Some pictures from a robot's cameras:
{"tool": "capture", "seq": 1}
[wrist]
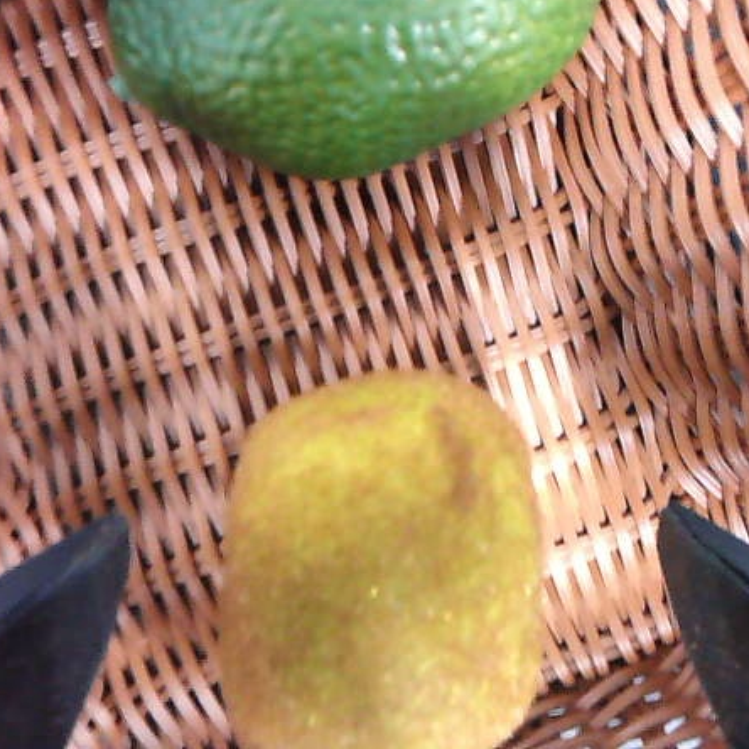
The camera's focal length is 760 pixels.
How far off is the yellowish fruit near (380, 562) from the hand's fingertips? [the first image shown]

0.5 inches

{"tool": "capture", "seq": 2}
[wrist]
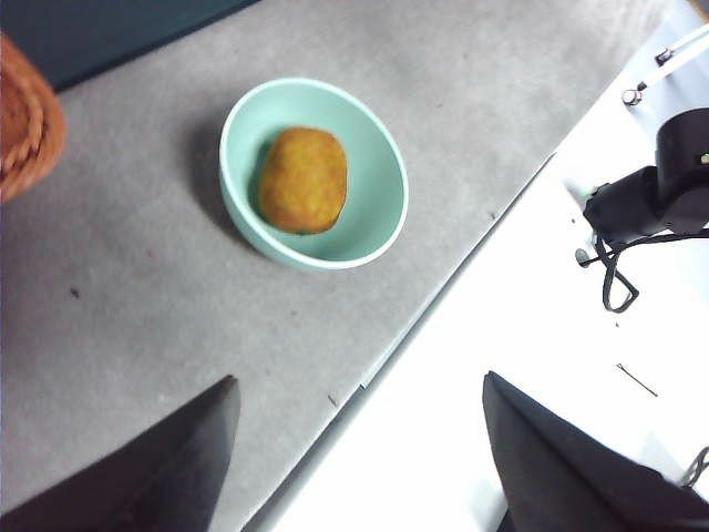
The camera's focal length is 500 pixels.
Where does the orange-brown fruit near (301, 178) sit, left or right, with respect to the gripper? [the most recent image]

left

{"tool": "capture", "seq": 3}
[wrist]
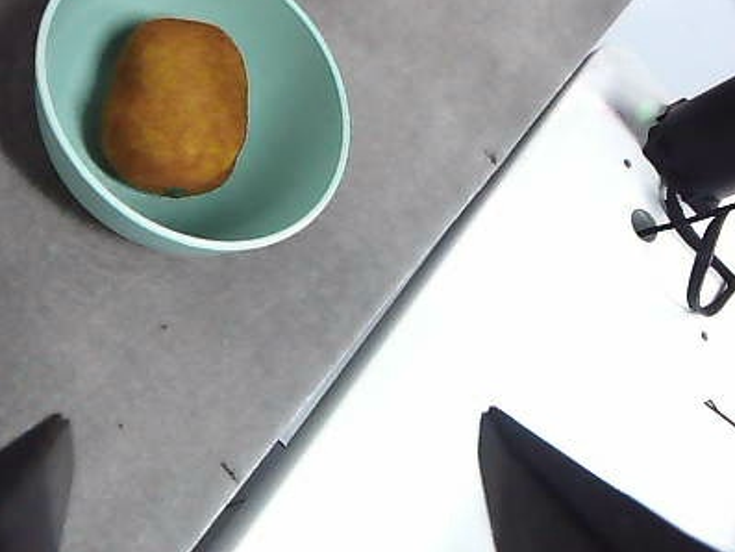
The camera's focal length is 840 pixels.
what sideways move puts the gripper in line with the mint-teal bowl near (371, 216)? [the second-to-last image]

0.2 inches to the right

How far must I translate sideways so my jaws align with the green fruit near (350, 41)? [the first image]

0.3 inches to the left

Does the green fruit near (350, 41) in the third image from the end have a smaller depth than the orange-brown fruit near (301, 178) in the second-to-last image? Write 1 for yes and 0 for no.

1

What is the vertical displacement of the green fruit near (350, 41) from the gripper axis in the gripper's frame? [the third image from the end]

2.9 inches up

